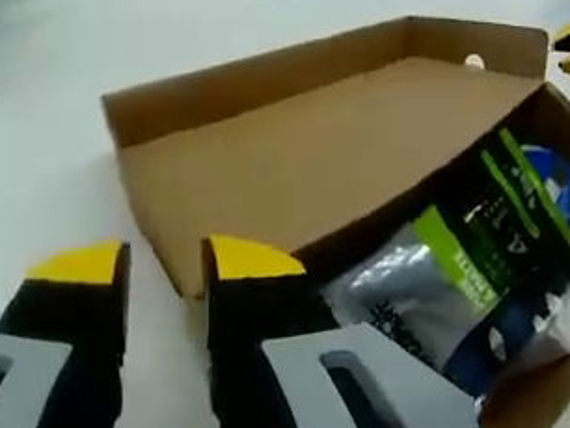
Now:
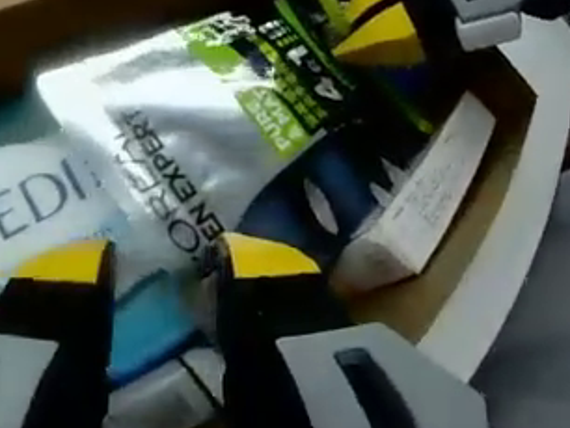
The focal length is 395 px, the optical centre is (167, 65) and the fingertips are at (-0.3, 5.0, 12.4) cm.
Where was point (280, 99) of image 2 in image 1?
[481, 271]
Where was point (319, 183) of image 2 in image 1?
[499, 327]
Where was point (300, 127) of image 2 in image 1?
[493, 290]
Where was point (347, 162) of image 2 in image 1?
[521, 306]
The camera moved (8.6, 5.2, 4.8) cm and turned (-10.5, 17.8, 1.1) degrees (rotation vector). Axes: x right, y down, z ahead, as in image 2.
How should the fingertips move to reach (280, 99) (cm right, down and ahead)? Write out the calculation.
Same point in image 1: (481, 271)
Lens distortion: too large to triangulate
Estimated depth ≈ 15.8 cm
Right of the camera ≈ 4.7 cm
Down from the camera ≈ 1.4 cm
From the fingertips = (right, down, depth) − fingertips = (4.7, 1.4, 15.8) − (-0.3, 5.0, 12.4) = (5.0, -3.6, 3.4) cm
Would closing now pinch that exact spot? no
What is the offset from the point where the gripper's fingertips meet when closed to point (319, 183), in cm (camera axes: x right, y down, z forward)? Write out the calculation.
Same point in image 1: (499, 327)
Lens distortion: too large to triangulate
Estimated depth ≈ 14.1 cm
Right of the camera ≈ 5.9 cm
Down from the camera ≈ 4.6 cm
From the fingertips = (right, down, depth) − fingertips = (5.9, 4.6, 14.1) − (-0.3, 5.0, 12.4) = (6.2, -0.4, 1.7) cm
Would closing now pinch that exact spot? no
